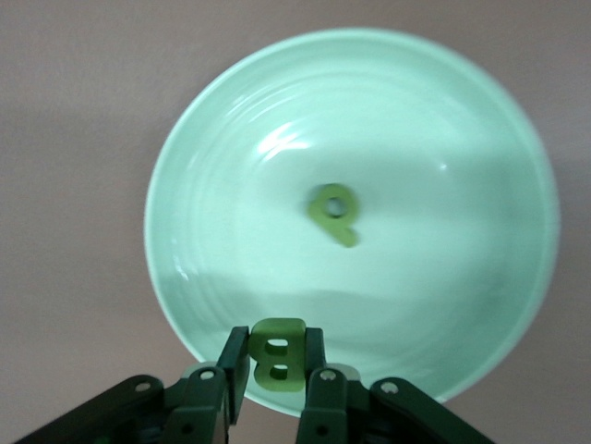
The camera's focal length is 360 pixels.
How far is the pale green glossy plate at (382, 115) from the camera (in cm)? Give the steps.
Actual span ~ 19.6 cm
Edge pixels: (154, 171), (556, 240)
Apparent span = sqrt((556 - 154)**2 + (240 - 171)**2) = 408 px
Depth = focal length * actual span / apparent span = 360 * 19.6 / 408 = 17.3 cm
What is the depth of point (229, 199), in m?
0.196
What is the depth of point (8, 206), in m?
0.212
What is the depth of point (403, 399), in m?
0.104
